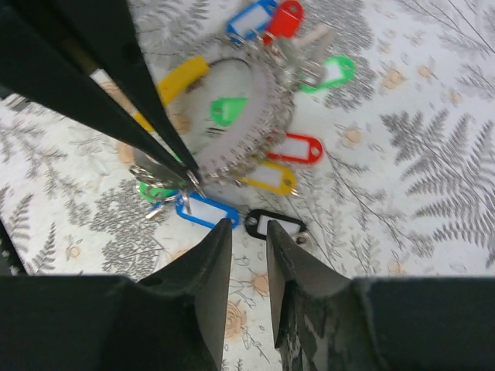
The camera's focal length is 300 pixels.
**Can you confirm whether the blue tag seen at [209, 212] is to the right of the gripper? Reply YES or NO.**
NO.

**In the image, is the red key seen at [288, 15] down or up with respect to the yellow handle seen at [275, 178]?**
Up.

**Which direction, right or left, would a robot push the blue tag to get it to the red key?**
Right.

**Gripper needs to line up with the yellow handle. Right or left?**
Right.

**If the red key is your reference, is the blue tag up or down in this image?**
Down.

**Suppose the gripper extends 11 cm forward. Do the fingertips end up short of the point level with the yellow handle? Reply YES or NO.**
NO.

